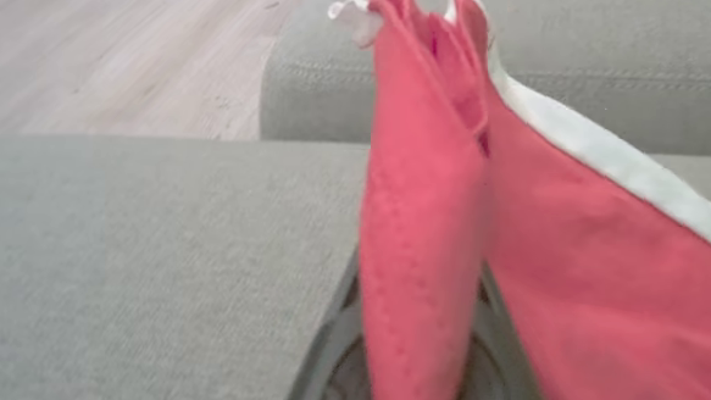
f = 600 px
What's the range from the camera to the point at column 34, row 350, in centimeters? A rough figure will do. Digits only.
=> 25
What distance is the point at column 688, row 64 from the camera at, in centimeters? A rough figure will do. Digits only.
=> 37
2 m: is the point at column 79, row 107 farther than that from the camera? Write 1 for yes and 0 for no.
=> 0
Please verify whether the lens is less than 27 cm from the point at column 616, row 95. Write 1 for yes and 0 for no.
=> 0
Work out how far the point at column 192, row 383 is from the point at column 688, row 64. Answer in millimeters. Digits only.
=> 350
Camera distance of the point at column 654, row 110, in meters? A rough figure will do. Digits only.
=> 0.38
